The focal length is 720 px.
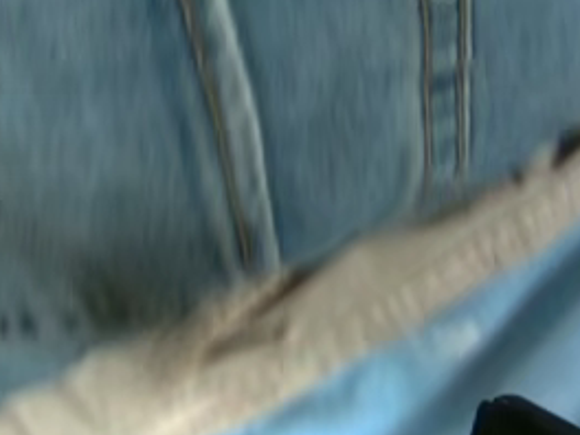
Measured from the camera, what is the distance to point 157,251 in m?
0.152

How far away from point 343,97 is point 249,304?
6.5 centimetres

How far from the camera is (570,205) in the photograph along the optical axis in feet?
0.616

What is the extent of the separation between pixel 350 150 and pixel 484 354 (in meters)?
0.098

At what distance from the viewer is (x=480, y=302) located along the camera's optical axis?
0.206 metres

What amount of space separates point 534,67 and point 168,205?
0.244 ft

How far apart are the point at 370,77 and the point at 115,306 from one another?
0.077 meters

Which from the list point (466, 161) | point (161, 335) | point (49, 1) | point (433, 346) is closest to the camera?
point (49, 1)

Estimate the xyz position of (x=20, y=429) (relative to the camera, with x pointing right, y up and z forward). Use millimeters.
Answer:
(-75, -60, 192)

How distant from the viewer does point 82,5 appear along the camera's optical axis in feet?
0.405

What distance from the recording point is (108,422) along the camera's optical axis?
19.2 centimetres

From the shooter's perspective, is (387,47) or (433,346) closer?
(387,47)

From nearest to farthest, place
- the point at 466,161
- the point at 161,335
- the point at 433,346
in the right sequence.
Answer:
the point at 466,161 → the point at 161,335 → the point at 433,346

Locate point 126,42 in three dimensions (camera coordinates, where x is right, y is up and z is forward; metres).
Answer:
(-0.030, 0.032, 0.126)

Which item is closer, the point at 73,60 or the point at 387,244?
the point at 73,60

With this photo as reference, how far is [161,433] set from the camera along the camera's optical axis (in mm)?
199

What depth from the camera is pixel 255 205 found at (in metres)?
0.146

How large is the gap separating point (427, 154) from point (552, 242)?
0.245 feet

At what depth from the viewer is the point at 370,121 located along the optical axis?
140 millimetres

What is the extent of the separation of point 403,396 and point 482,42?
0.369ft

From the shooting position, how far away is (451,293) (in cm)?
19.0

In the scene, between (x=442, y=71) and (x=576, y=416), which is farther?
(x=576, y=416)

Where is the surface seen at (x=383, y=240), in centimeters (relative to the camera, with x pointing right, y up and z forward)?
(2.1, -0.5, 17.7)
